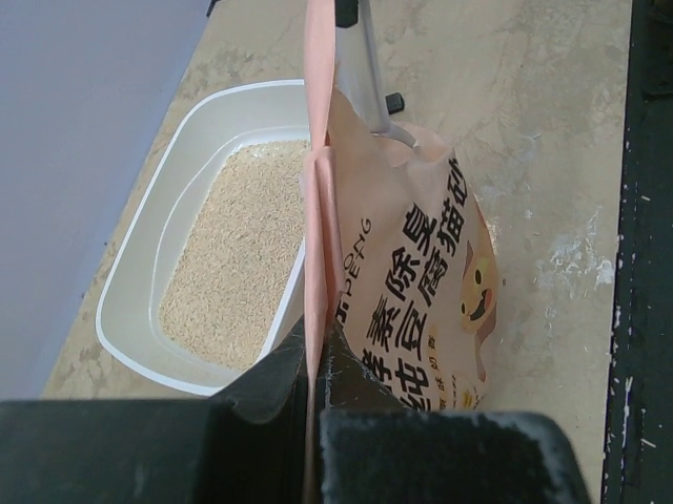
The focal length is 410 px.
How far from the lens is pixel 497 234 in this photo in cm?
38.6

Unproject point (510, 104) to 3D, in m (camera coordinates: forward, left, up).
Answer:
(0.434, -0.178, 0.161)

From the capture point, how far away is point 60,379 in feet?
1.954

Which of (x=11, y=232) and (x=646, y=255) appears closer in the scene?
(x=646, y=255)

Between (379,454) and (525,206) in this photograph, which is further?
(525,206)

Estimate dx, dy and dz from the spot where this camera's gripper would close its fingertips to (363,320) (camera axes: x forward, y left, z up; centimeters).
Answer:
(1.7, -1.6, -0.2)

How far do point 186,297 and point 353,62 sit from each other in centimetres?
41.3

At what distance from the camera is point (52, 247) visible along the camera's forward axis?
0.634 m

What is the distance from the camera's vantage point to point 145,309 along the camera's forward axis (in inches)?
20.81

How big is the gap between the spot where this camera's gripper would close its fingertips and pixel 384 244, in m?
0.049

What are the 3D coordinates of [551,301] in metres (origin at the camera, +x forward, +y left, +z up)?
(0.344, -0.176, -0.039)

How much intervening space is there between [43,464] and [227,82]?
752 mm

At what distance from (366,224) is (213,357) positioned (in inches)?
14.71

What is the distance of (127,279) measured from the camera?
511 millimetres

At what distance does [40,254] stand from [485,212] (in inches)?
25.31

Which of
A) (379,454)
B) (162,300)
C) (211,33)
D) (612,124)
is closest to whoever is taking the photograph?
(379,454)

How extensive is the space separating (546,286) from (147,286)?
468mm

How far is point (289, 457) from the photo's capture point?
6.0cm

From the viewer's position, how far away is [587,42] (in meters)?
0.421

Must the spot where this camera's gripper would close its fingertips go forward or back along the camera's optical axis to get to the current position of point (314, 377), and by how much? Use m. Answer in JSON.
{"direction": "back", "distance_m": 0.060}

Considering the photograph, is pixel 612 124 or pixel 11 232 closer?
pixel 612 124

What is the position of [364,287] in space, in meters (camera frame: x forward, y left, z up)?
(0.165, -0.008, -0.013)

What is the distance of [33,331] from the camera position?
61.9cm

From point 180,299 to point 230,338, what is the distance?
109mm

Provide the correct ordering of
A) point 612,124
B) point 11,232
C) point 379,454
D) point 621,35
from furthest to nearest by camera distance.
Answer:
point 11,232 → point 621,35 → point 612,124 → point 379,454

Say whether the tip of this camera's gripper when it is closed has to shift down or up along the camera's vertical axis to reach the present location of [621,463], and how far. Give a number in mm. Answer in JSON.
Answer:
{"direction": "down", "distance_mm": 121}

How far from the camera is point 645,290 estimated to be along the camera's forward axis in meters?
0.314
